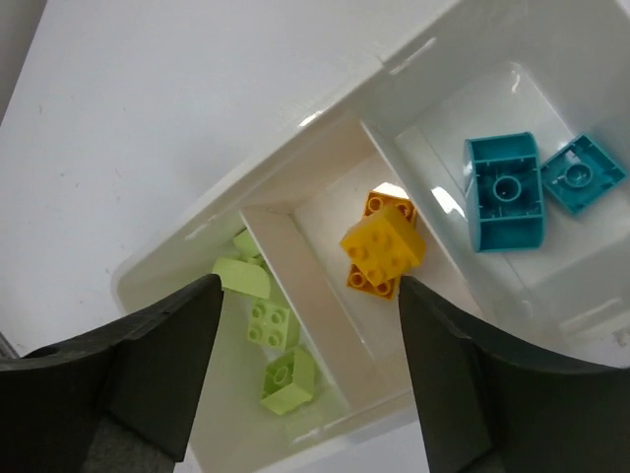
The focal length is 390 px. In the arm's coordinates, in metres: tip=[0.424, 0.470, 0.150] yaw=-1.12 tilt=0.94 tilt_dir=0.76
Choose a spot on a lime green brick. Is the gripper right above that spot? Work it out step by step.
Lime green brick: at (289, 374)
Spot straight below the gripper: (367, 268)
Error right in the picture ≈ -0.059 m
Error up in the picture ≈ -0.075 m
Picture right, in the arm's axes = (cos(yaw), sin(yaw)) = (cos(-1.12), sin(-1.12)) = (0.436, -0.900)
Picture up, in the arm's axes = (-sin(yaw), cos(yaw)) = (0.900, 0.436)
Move = error right × picture right + error up × picture up = -0.059 × (0.436, -0.900) + (-0.075) × (0.900, 0.436) = (-0.093, 0.020) m
Goal = tip + move = (0.424, 0.470) + (-0.093, 0.020) = (0.331, 0.490) m
Length of the move = √((-0.093)² + 0.020²) = 0.095 m
Lined up (within 0.02 m)? 0.095 ≥ 0.02, so no
